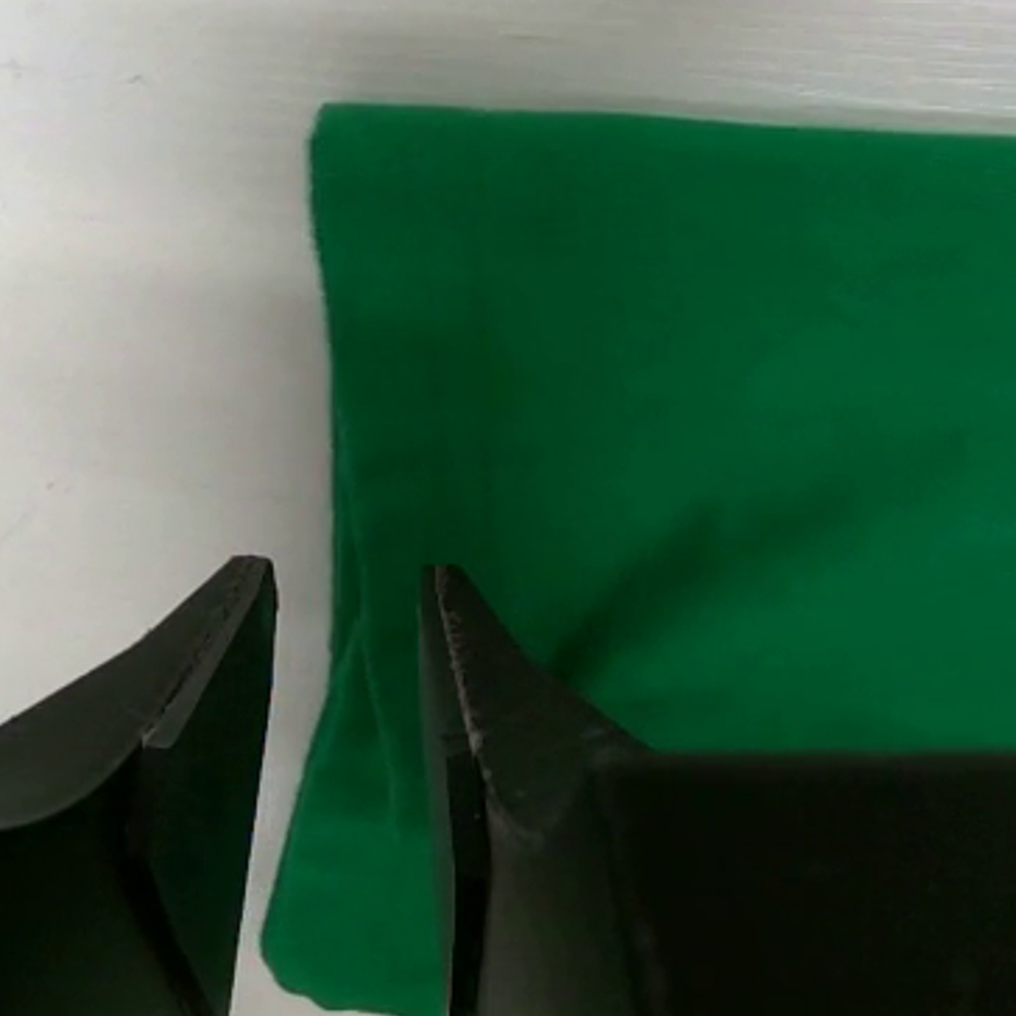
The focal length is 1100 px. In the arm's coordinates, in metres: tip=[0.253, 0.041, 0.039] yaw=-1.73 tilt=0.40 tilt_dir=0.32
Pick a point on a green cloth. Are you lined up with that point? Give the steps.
Green cloth: at (852, 439)
Spot straight below the gripper: (377, 495)
Error right in the image ≈ 0.066 m
Error up in the image ≈ 0.018 m
Image right, in the arm's axes = (cos(yaw), sin(yaw)) = (cos(-1.73), sin(-1.73)) = (-0.159, -0.987)
Image up, in the arm's axes = (-sin(yaw), cos(yaw)) = (0.987, -0.159)
Move = error right × image right + error up × image up = 0.066 × (-0.159, -0.987) + 0.018 × (0.987, -0.159) = (0.007, -0.068) m
New position = tip + move = (0.253, 0.041) + (0.007, -0.068) = (0.260, -0.027) m
Length of the move = √(0.007² + (-0.068)²) = 0.068 m
Lined up (within 0.02 m)? 0.068 ≥ 0.02, so no
